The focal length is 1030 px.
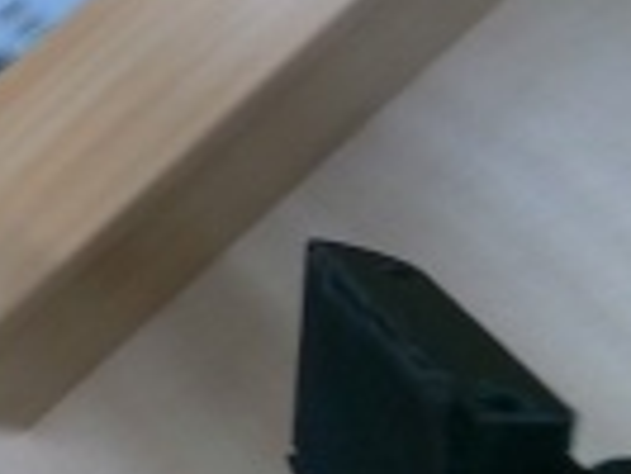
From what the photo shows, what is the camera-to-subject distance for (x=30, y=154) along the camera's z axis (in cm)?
12.3

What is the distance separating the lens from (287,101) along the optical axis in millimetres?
151

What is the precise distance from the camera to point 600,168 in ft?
0.733

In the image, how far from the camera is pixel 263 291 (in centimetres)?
21.0

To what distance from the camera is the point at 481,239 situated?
0.218 meters

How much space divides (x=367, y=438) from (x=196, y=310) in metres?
0.123

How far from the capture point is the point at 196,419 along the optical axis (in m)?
0.203

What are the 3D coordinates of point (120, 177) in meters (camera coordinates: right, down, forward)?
(-0.023, -0.007, 0.124)

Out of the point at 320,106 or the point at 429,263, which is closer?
the point at 320,106

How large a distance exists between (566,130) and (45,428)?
0.120 m

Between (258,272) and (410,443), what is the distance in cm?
13.1

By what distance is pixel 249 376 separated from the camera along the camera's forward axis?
20.7 cm

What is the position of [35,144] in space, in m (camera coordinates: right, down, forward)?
(-0.034, -0.011, 0.123)

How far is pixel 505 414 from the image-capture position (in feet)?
0.252

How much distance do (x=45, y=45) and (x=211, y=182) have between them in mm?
38

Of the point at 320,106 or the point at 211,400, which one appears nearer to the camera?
the point at 320,106

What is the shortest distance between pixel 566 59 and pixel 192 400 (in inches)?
4.03

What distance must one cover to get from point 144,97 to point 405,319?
0.052 meters

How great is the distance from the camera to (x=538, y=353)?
0.702ft

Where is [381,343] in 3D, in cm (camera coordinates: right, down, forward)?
(0.5, 0.9, 8.7)
